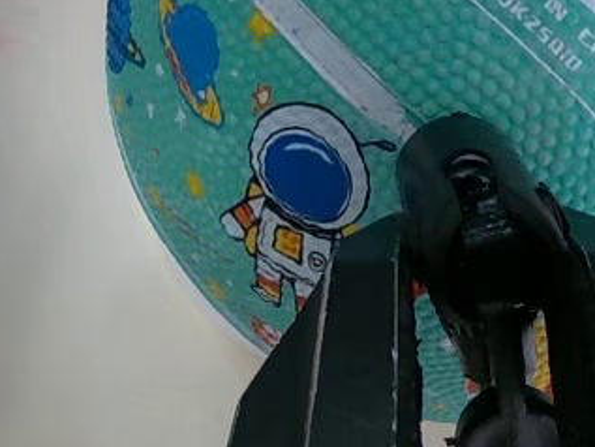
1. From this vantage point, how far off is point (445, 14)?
9.5 cm.
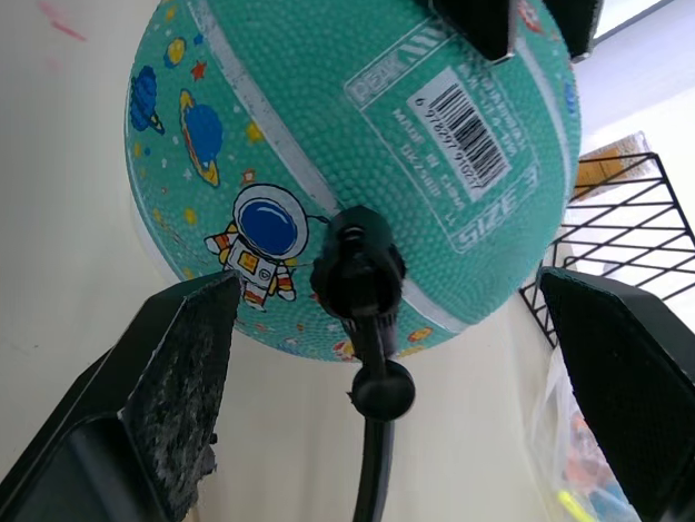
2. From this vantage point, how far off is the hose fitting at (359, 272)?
8.1 cm.
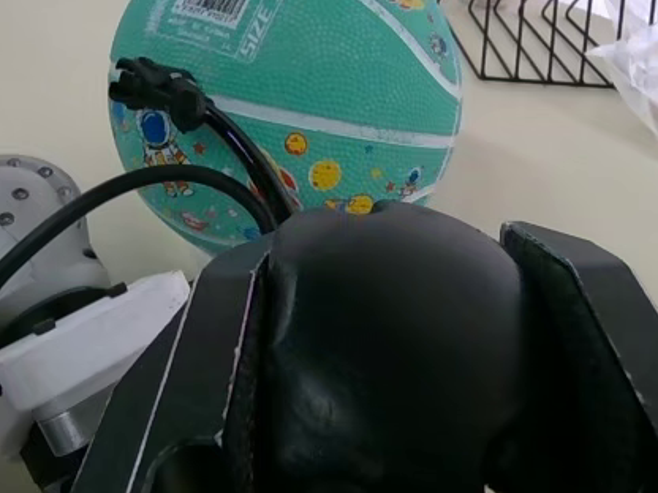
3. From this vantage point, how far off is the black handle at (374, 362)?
6.5 cm.
